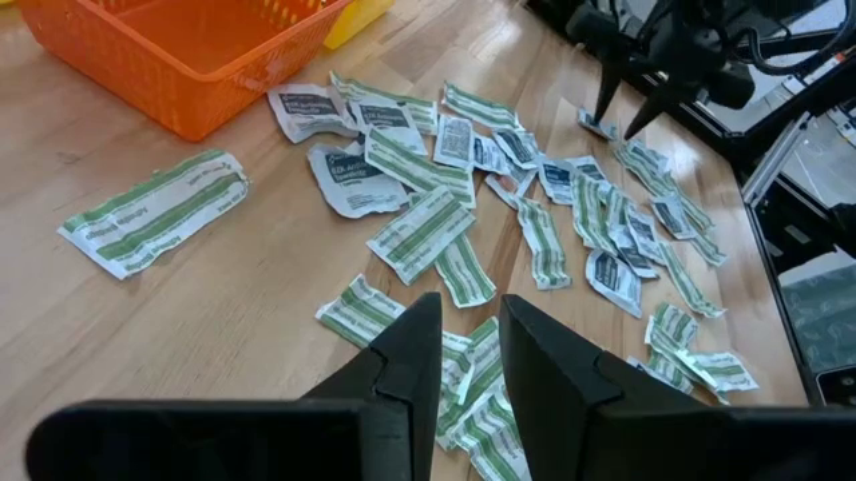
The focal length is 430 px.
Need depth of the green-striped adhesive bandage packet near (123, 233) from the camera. 192 millimetres
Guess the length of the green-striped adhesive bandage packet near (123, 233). 82 millimetres
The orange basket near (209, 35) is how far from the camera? 284 millimetres
